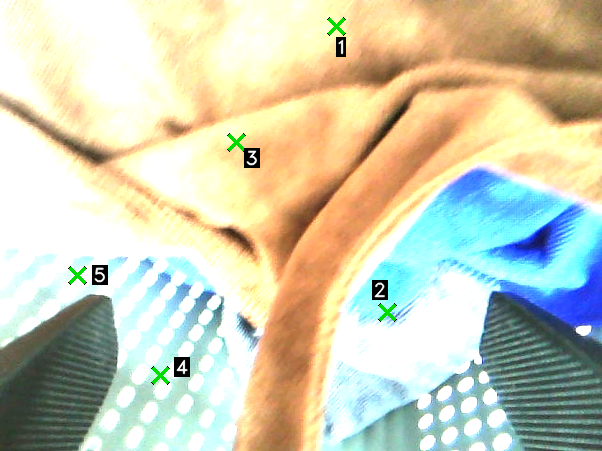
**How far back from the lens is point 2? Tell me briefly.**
Roughly 19.0 cm from the viewpoint.

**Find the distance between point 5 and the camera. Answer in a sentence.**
The camera is 19.3 cm from point 5.

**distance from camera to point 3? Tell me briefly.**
About 17.0 cm from the camera.

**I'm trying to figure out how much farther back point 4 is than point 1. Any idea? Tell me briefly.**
Approximately 4.2 cm.

